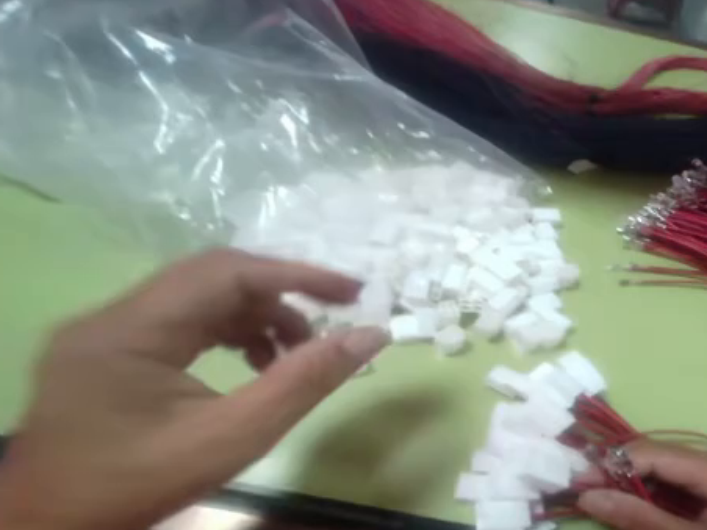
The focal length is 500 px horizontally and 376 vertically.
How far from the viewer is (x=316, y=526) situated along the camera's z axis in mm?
301

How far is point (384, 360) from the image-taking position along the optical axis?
0.37 m

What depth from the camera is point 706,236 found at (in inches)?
14.97

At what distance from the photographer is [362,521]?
291 mm

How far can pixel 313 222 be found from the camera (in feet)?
1.38

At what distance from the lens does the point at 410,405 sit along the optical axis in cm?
33.3

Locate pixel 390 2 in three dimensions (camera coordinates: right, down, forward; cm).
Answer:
(6.6, -46.6, 77.6)

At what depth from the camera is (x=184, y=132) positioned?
379mm

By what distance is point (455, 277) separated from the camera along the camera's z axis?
37.0 cm

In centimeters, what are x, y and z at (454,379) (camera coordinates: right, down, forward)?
(6.8, 10.6, 34.0)

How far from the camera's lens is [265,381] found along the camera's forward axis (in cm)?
17.1
